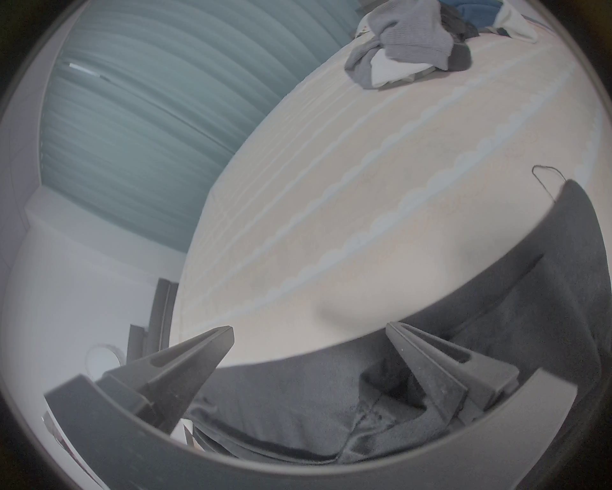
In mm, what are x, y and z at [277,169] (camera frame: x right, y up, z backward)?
(-57, 154, -316)

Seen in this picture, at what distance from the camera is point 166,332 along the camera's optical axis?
135.4 cm

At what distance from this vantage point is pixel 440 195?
0.099 metres

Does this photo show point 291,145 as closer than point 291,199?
No

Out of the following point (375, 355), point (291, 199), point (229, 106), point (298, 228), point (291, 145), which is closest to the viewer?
point (375, 355)

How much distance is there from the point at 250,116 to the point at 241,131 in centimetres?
14.2

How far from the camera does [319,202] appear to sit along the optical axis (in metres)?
0.189

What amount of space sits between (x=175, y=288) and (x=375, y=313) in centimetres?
236.8

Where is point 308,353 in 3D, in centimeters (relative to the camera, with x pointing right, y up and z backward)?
(0.2, -9.1, -12.5)

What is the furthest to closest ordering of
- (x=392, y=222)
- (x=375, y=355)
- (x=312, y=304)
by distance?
1. (x=312, y=304)
2. (x=392, y=222)
3. (x=375, y=355)

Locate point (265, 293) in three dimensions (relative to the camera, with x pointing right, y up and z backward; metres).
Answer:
(-0.049, -0.059, -0.198)

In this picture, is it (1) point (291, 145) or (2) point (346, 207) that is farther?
(1) point (291, 145)

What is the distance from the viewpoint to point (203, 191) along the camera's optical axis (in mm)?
1473

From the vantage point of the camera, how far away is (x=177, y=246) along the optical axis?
2.014 meters

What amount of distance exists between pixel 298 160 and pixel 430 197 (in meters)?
0.222

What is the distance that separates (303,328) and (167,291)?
2287 mm

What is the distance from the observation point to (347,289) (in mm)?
127

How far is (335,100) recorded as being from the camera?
0.274 meters

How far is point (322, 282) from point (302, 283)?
2.6cm

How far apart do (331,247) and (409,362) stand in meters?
0.110

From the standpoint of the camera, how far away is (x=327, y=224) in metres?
0.168

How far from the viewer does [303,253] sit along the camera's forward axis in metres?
0.177

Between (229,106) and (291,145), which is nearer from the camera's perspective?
(291,145)
